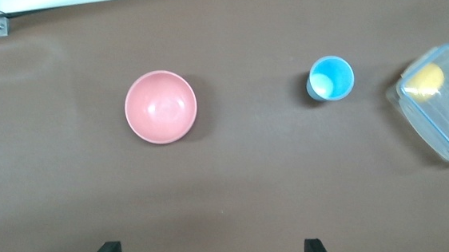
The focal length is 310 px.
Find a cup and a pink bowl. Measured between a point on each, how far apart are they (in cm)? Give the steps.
Cup: pixel (330, 82), depth ≈ 60.6 cm
Pink bowl: pixel (161, 105), depth ≈ 60.9 cm
Offset in the image plane ≈ 33.4 cm
Depth offset = 60.9 - 60.6 = 0.3 cm
Distance = √(offset in the image plane² + depth offset²) = √(33.4² + 0.3²) = 33.4 cm
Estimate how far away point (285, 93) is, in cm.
61.9
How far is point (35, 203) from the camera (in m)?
0.623
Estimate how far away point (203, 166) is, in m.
0.617
